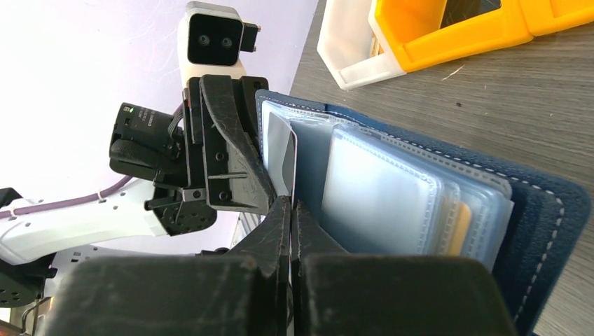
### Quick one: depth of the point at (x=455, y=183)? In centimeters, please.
7.7

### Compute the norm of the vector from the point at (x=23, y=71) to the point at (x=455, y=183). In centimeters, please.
75.4

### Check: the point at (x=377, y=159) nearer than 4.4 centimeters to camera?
no

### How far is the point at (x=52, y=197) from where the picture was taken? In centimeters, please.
64.6

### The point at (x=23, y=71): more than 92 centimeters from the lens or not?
no

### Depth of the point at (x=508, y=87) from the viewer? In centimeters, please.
24.3

